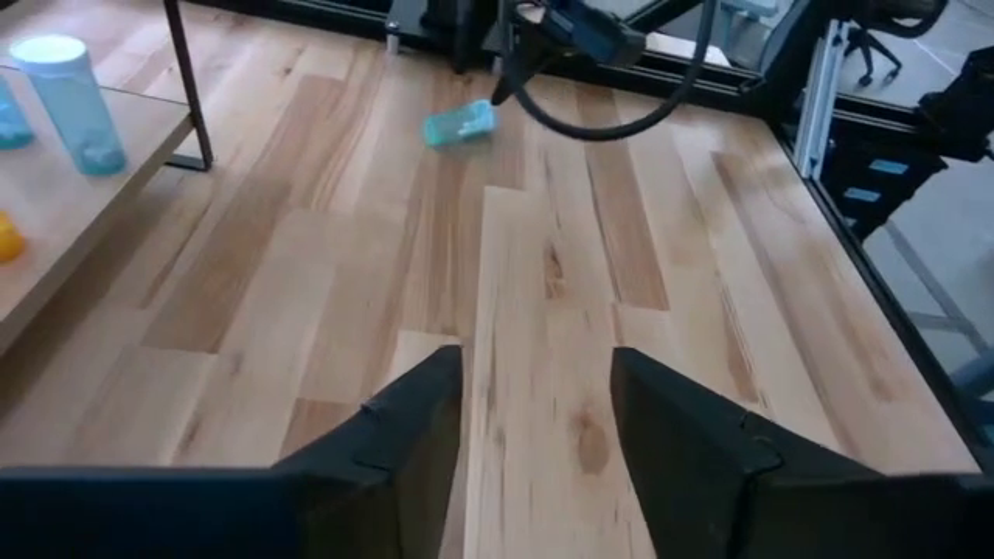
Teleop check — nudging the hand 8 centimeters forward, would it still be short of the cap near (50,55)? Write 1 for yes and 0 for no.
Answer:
1
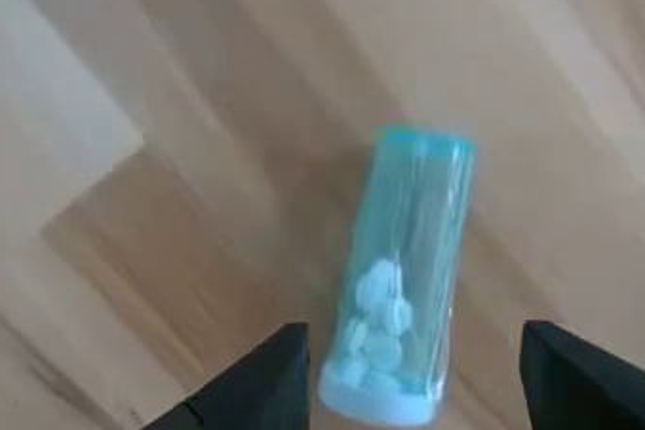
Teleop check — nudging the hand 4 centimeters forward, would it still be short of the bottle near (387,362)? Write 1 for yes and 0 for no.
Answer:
0
